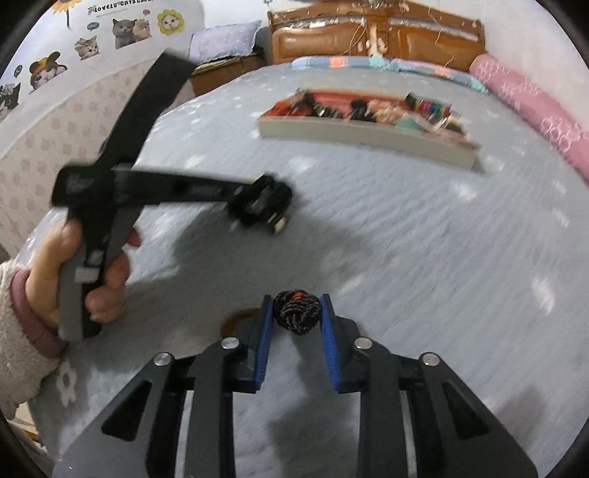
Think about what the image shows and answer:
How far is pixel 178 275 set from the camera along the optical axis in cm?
17.6

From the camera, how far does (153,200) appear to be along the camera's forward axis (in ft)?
0.377

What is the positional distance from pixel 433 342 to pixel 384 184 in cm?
16.4

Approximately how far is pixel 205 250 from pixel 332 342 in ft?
0.496

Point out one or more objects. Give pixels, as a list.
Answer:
- headboard [376, 37]

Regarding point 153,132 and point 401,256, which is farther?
point 153,132

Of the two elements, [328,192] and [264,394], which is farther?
[328,192]

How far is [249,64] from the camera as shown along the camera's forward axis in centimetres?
139.5

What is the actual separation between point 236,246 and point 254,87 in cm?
86.9

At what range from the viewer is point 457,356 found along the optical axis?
0.102 metres

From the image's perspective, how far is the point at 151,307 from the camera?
0.157m

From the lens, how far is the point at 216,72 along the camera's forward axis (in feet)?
4.684

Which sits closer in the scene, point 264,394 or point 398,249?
point 264,394

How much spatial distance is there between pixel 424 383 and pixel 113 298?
0.627 ft

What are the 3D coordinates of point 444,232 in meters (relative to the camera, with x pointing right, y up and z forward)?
(0.131, 0.008, 0.169)

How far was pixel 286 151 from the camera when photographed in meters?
0.293

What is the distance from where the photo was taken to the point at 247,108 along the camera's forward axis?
51.3 cm

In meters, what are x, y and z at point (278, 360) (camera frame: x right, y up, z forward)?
(-0.010, -0.071, 0.123)
